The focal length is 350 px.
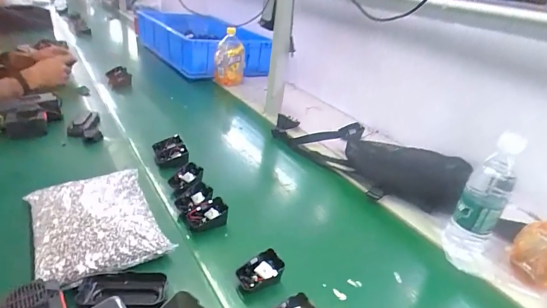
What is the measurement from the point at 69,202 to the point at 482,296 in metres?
0.689

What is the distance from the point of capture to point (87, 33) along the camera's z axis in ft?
6.972

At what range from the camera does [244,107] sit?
1075 mm

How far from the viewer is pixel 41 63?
110.4 cm

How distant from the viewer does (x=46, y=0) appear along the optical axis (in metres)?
2.319

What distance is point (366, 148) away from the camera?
0.896m

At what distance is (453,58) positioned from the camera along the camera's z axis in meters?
1.069

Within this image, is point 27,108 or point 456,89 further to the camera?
point 456,89

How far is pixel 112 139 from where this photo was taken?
896 mm

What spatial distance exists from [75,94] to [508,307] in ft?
3.823

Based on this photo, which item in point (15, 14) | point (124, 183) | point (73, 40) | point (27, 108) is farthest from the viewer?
point (73, 40)

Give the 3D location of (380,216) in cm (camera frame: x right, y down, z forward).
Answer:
(21.9, 12.8, 72.0)

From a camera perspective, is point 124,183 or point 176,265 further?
point 124,183

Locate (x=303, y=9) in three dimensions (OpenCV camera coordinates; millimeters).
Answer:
(89, -424, 1032)

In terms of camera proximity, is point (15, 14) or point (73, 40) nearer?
point (15, 14)

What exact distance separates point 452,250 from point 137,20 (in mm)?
1766

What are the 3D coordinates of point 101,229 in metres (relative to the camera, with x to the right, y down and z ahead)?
(-0.249, 0.109, 0.511)

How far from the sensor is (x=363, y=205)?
2.470 feet

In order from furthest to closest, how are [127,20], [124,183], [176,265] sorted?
[127,20] → [124,183] → [176,265]

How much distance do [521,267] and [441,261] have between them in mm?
120

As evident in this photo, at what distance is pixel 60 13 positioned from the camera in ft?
7.118

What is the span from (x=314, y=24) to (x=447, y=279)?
31.77 inches

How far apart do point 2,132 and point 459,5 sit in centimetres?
111.3
